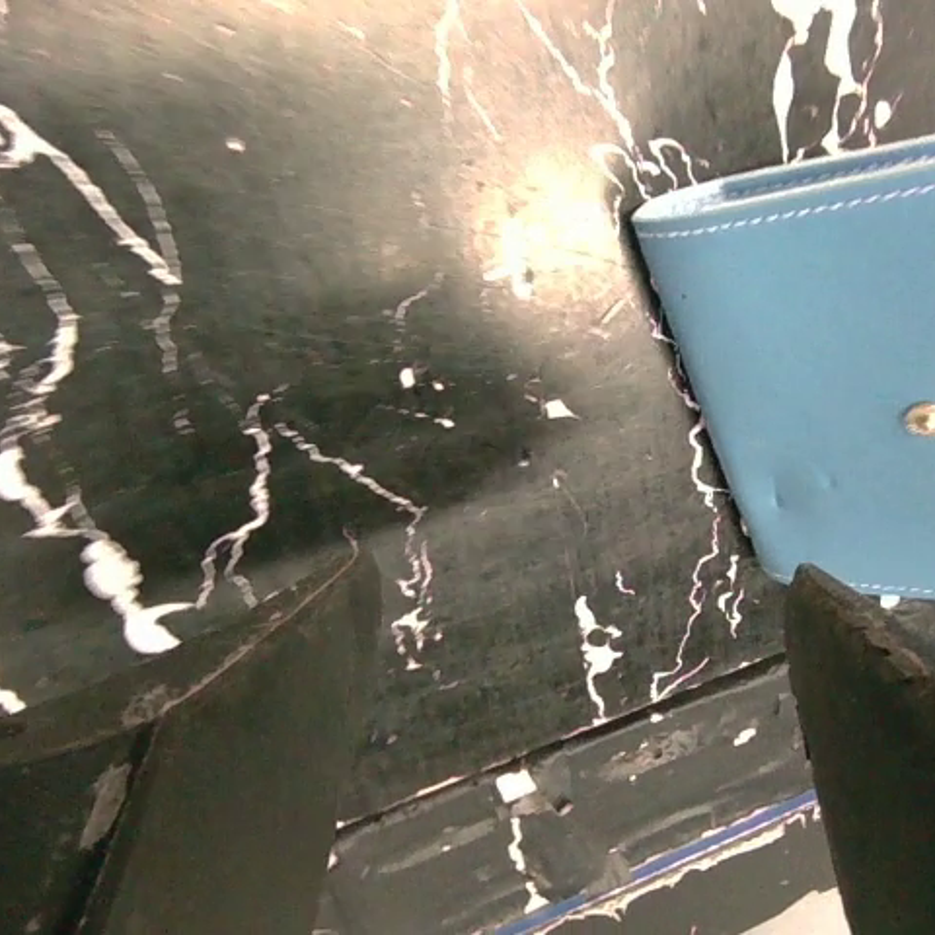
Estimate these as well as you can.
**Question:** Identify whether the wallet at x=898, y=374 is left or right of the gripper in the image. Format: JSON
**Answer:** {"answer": "right"}

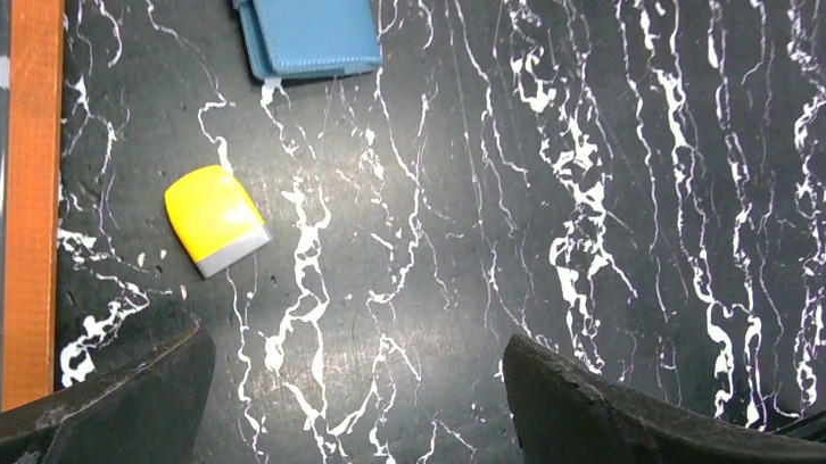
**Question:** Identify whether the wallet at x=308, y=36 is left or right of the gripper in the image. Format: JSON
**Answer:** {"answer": "left"}

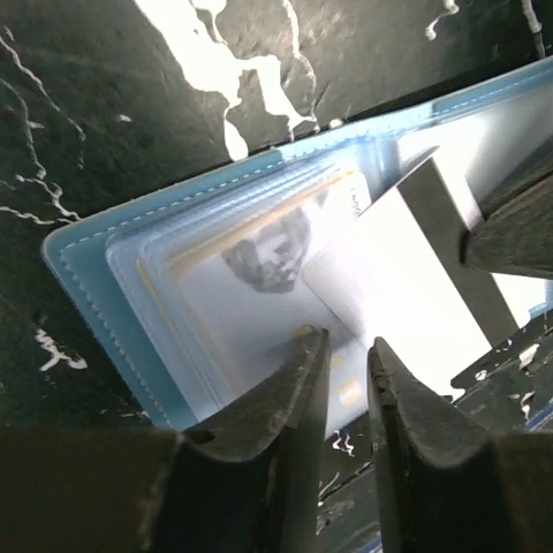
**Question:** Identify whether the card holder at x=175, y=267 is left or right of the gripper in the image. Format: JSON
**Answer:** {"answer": "left"}

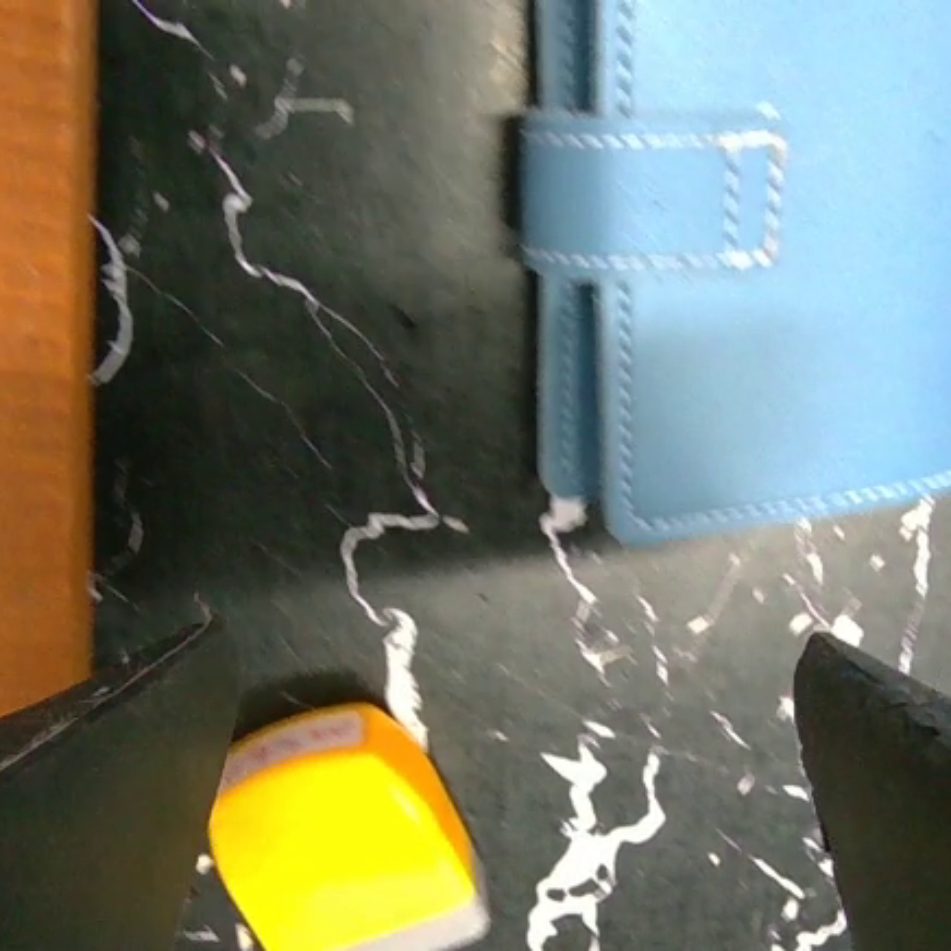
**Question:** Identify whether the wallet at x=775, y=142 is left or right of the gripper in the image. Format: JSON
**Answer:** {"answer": "right"}

